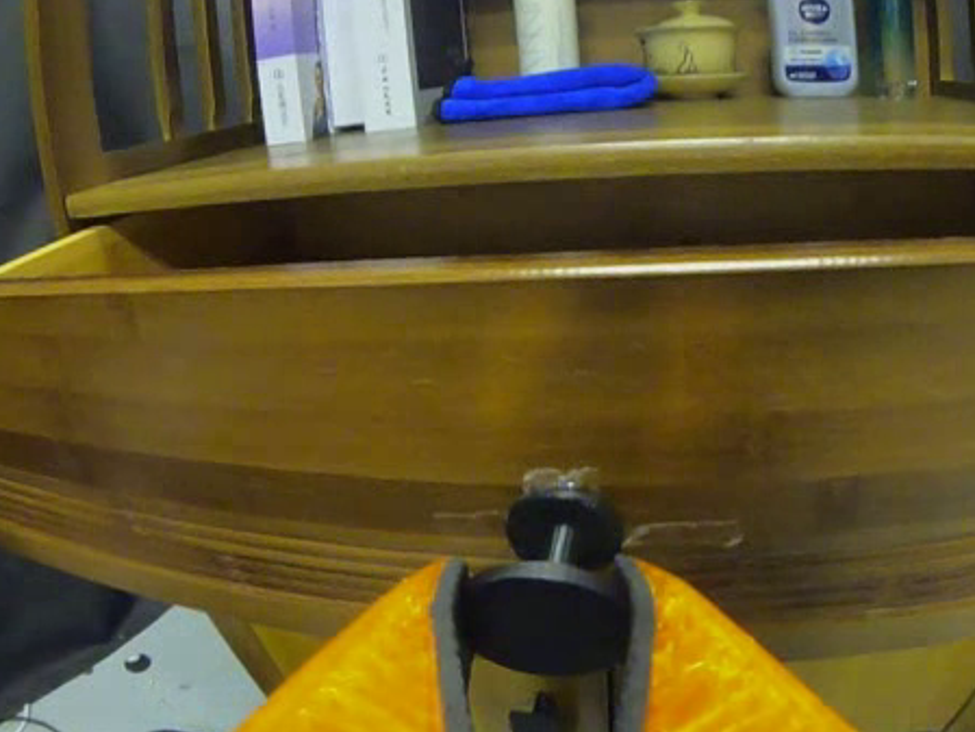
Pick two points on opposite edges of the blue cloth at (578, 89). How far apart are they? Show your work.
Real size ≈ 13.3 cm
Endpoints: (442, 101), (657, 83)
Apparent size = √((657 - 442)² + (101 - 83)²) = 216 px
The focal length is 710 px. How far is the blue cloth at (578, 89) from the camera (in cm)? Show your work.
Distance = focal length · real size / apparent size = 710 · 13.3 / 216 = 43.7 cm
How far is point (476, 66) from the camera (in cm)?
56.5
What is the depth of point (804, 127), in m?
0.277
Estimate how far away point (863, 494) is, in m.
0.147
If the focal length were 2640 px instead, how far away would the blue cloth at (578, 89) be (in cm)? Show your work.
Distance = focal length · real size / apparent size = 2640 · 13.3 / 216 = 162.6 cm
